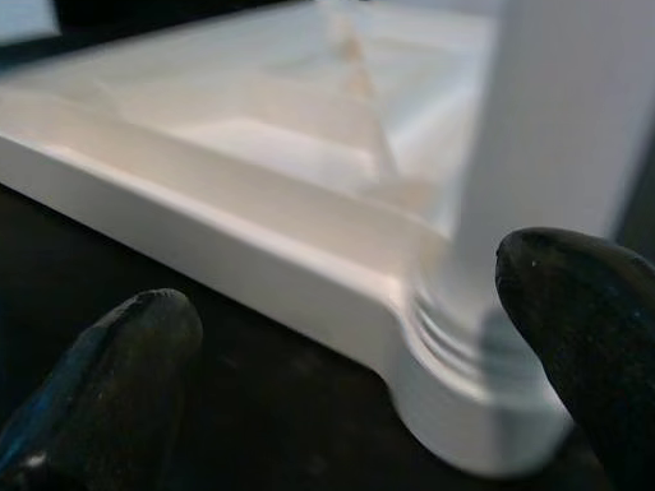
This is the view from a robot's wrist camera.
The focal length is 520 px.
the camera and the surface at x=616, y=117 less than 13 cm apart? Yes
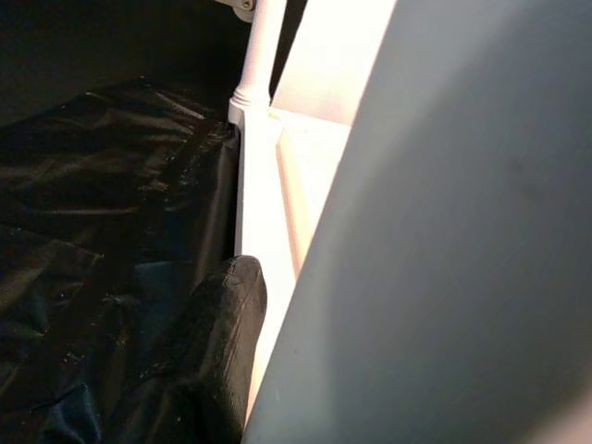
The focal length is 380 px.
the camera and the surface at x=205, y=336 less than 10 cm apart? Yes
